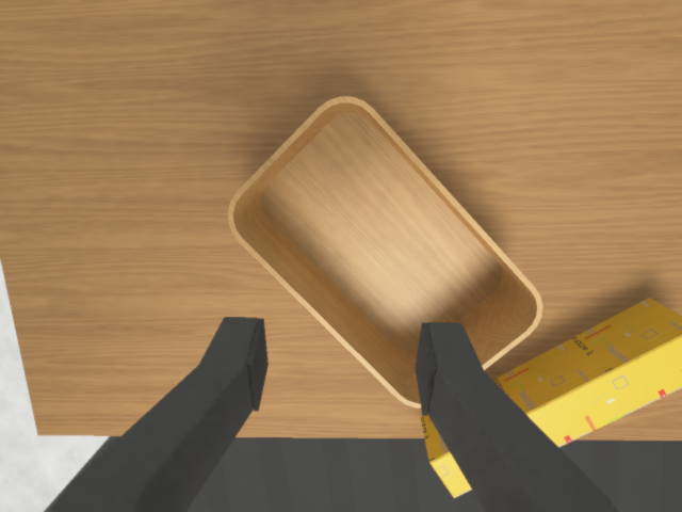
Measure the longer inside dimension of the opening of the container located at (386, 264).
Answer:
13.5 centimeters
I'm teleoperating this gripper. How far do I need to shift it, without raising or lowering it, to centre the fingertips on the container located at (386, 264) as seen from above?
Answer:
1.6 centimeters
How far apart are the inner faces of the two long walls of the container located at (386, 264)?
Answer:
7.9 centimeters
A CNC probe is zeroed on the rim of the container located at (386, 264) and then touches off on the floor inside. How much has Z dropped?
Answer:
5.7 centimeters
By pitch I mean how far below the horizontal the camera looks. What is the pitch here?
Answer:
76°
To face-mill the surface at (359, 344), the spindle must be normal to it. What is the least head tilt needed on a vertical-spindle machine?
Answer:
90°
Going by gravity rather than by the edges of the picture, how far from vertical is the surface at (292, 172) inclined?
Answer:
90°
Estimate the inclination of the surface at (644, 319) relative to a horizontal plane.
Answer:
90°
